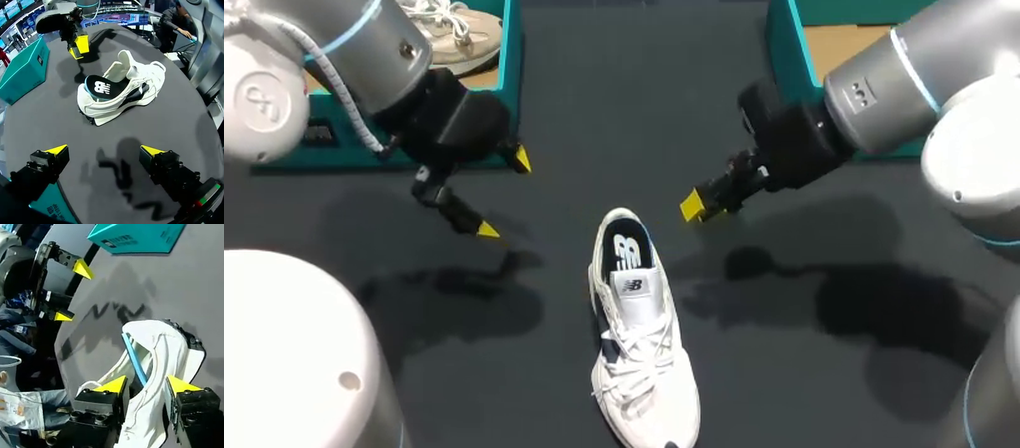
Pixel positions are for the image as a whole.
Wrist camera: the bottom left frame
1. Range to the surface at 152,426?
7.7 in
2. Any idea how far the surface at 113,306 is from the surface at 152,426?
14.2 in
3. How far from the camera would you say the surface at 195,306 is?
9.4 in
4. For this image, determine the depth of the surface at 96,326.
20.9 in
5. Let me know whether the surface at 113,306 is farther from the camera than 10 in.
yep
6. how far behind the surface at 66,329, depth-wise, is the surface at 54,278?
58.9 in
